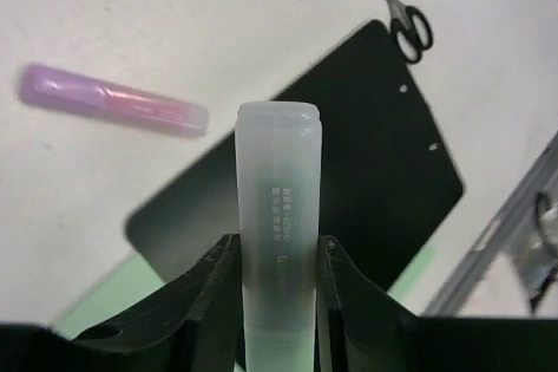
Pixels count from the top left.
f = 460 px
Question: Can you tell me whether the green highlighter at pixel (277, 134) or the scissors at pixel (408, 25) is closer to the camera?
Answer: The green highlighter.

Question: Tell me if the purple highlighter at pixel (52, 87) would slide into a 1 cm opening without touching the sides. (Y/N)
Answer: N.

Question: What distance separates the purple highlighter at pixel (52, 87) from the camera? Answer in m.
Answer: 0.278 m.

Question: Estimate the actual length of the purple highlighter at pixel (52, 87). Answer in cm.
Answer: 11.9 cm.

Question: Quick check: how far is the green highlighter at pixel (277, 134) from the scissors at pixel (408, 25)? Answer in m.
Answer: 0.404 m.

